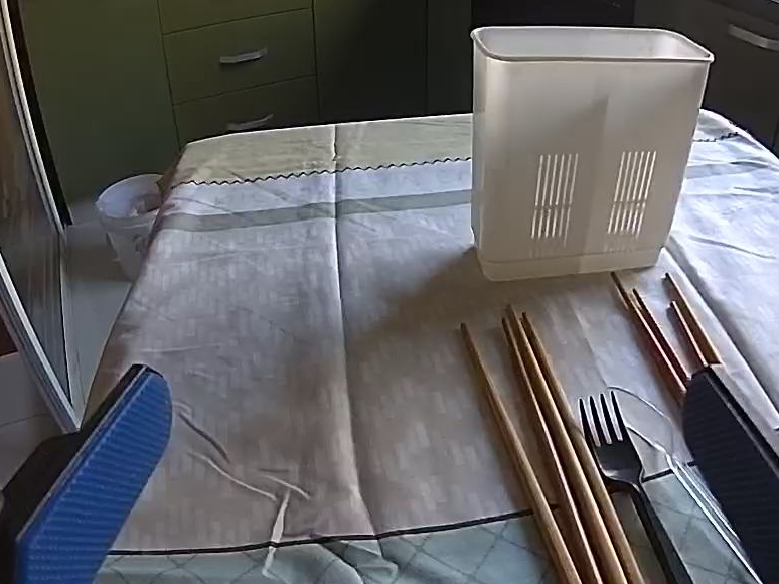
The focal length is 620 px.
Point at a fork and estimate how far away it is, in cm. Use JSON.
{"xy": [617, 456], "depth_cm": 28.2}
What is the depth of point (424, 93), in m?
2.155
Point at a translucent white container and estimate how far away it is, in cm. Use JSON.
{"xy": [583, 116], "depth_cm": 34.6}
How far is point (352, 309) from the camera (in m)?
0.385
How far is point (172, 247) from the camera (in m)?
0.437
